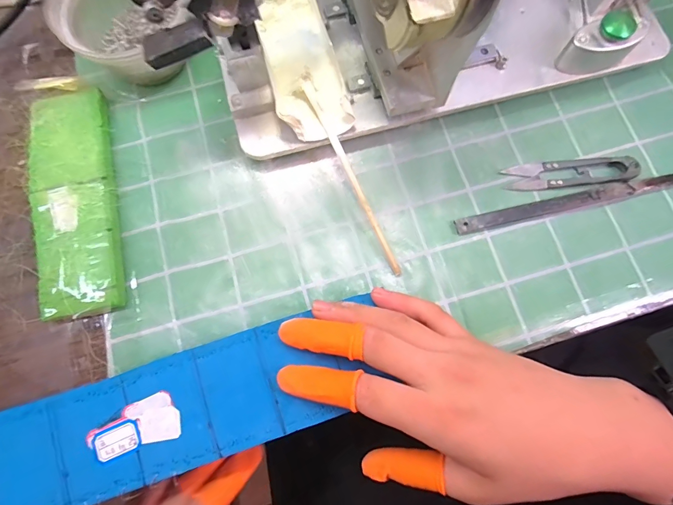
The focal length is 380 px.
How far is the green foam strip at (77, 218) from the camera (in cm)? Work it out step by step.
Endpoints: (62, 94), (84, 316)
True size ≈ 16.7 cm
Size in the image = √((84 − 62)² + (316 − 94)²) = 223 px
Depth = focal length × true size ÷ size in the image = 380 × 16.7 ÷ 223 = 28.5 cm
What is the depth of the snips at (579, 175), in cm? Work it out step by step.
Endpoints: (501, 174), (637, 160)
True size ≈ 10.5 cm
Size in the image = √((637 − 501)² + (174 − 160)²) = 137 px
Depth = focal length × true size ÷ size in the image = 380 × 10.5 ÷ 137 = 29.1 cm
